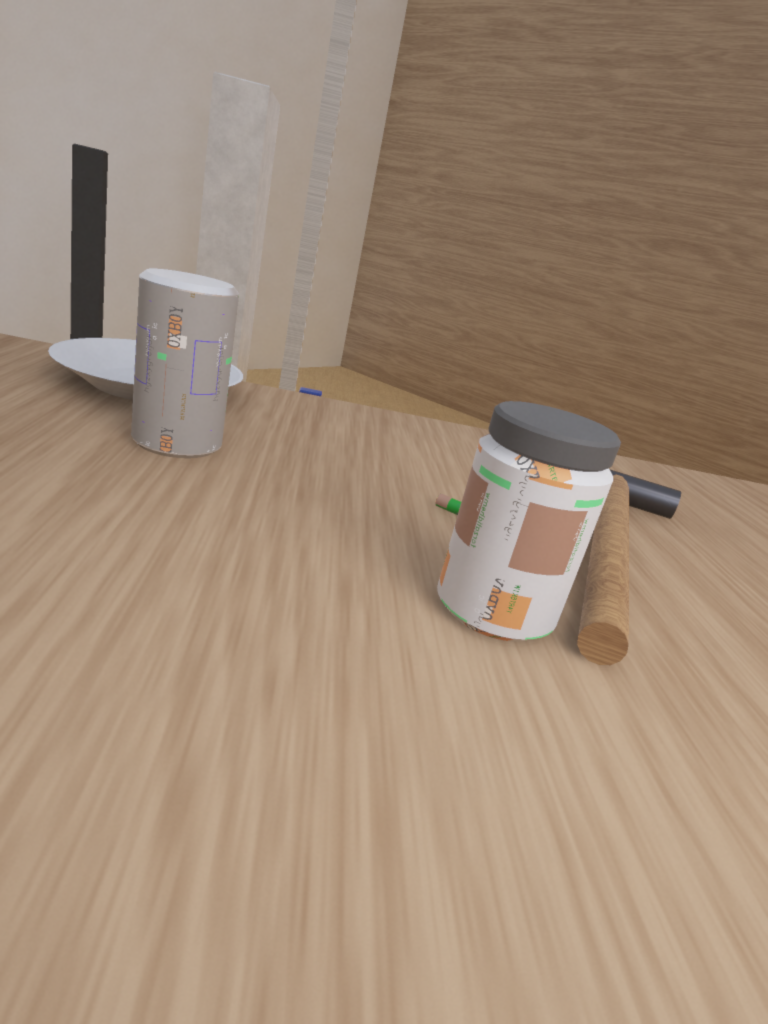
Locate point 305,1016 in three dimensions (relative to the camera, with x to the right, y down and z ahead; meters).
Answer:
(-0.019, 0.125, 0.154)

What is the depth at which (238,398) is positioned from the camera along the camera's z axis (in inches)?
24.50

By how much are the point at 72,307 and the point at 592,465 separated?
5.821 feet

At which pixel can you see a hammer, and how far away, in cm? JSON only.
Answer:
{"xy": [612, 566], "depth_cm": 37.9}

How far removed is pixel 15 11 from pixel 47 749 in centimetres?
282.2

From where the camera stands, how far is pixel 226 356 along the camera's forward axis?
44.1 cm

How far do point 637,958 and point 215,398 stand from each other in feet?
1.284

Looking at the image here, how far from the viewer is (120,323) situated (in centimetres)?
283.8

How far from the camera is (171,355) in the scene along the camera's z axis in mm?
418

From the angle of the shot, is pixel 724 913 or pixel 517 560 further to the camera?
pixel 517 560

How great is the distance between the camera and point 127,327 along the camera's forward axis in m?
2.872

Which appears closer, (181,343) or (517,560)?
(517,560)

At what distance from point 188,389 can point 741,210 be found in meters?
3.078

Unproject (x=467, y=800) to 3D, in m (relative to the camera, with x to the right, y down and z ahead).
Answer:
(0.030, 0.104, 0.225)

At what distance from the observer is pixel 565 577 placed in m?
0.311

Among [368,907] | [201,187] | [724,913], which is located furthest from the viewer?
[201,187]

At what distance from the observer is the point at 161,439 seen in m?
0.442

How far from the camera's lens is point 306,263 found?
1.680m
